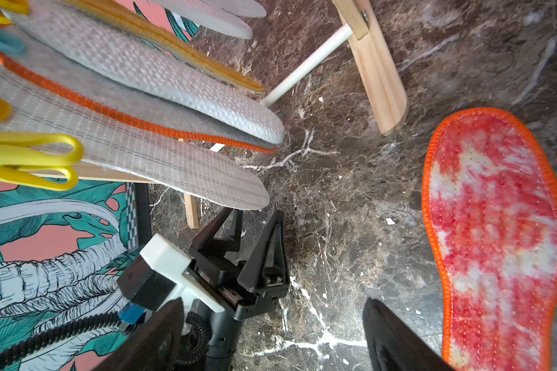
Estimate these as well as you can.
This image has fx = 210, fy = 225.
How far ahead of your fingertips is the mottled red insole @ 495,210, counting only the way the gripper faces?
Still 70 mm.
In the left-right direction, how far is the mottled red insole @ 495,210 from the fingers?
Maybe 166 mm right.
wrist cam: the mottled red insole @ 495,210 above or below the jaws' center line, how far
Moving 7 mm up aligns it.
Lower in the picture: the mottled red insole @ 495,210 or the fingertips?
In the picture, the fingertips appear lower than the mottled red insole @ 495,210.
